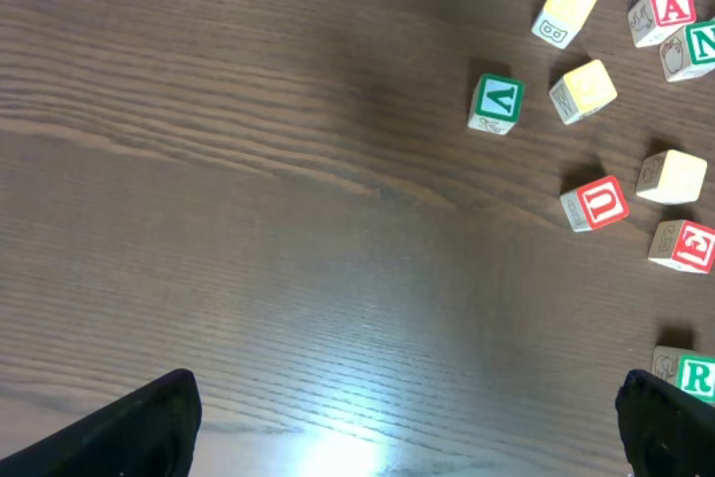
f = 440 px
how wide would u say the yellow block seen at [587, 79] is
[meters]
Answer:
0.029 m
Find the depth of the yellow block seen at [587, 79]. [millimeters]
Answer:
299 mm
